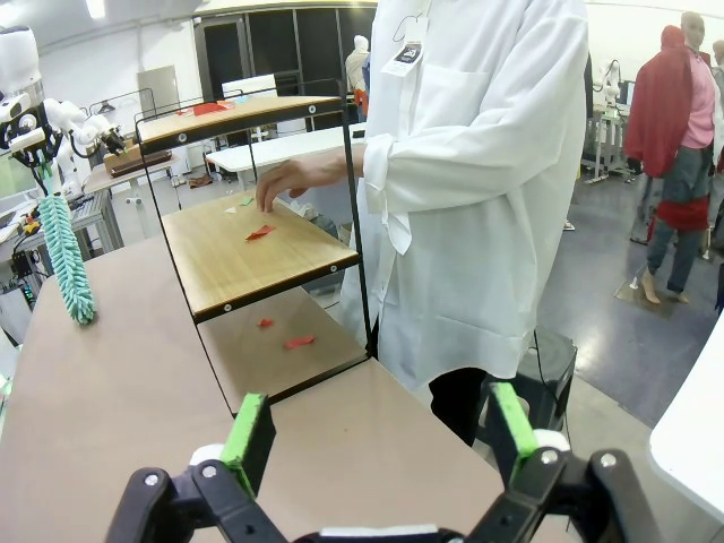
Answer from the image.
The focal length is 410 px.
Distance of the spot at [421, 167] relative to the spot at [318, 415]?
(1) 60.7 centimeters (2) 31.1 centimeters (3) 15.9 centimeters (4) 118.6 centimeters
(2) 31.1 centimeters
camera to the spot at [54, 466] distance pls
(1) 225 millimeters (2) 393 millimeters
(2) 393 millimeters
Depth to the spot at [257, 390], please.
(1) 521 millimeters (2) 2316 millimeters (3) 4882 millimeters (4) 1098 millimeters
(1) 521 millimeters
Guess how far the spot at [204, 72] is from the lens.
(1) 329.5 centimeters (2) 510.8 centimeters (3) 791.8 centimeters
(2) 510.8 centimeters
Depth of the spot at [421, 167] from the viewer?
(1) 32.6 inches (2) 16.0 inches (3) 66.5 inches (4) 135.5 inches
(2) 16.0 inches
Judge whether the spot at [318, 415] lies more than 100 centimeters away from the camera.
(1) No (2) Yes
(1) No
